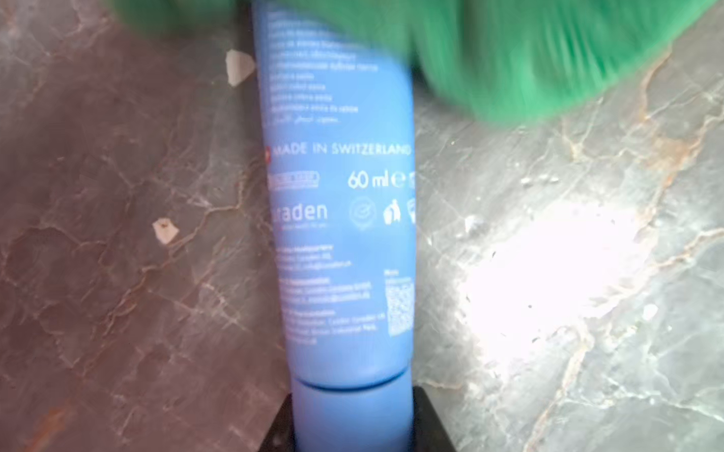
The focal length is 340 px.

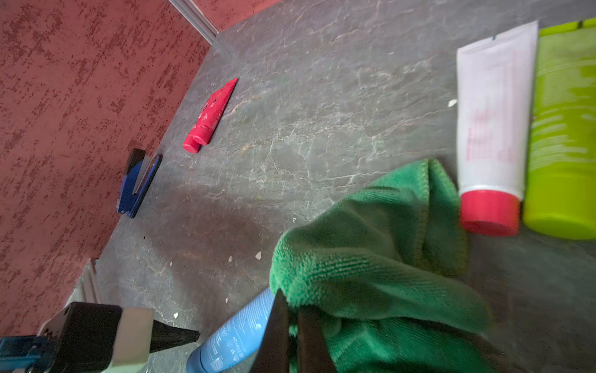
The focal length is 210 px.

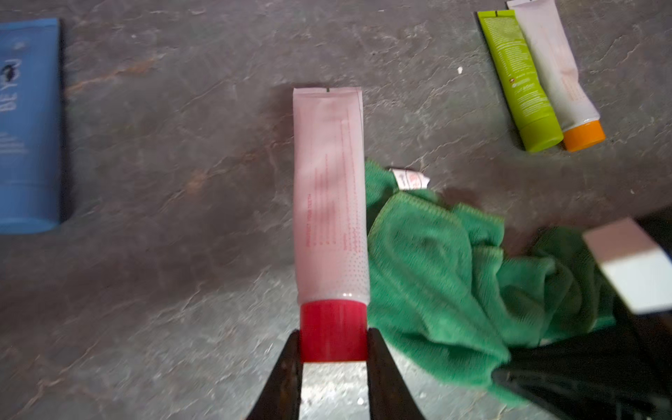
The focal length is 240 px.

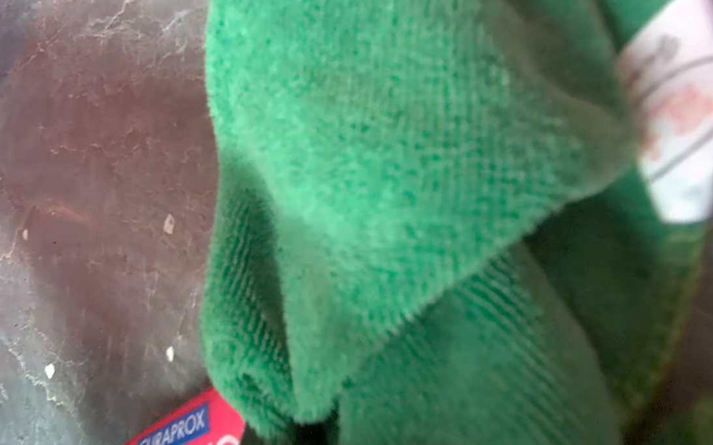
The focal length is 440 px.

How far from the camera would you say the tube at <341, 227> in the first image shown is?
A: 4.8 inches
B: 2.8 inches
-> B
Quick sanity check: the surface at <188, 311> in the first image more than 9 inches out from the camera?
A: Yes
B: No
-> B
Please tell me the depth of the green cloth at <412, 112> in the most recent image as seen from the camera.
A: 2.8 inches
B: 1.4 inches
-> A
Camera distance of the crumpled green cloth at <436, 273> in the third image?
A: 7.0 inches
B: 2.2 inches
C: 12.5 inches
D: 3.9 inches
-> A
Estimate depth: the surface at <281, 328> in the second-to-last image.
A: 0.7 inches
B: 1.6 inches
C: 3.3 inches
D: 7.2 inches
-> D
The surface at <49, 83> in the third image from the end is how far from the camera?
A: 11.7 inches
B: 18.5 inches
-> B
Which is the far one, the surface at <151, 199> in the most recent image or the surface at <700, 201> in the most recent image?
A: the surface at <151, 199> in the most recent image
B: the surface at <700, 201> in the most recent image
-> A
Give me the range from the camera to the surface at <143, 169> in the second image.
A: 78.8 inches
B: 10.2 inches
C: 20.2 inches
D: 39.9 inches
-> C
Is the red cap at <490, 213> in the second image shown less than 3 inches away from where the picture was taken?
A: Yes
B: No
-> B
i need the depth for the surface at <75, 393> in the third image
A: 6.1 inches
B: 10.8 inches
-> A
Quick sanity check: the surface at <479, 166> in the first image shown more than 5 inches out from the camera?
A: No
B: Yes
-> A
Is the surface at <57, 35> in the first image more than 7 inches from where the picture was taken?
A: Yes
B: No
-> B
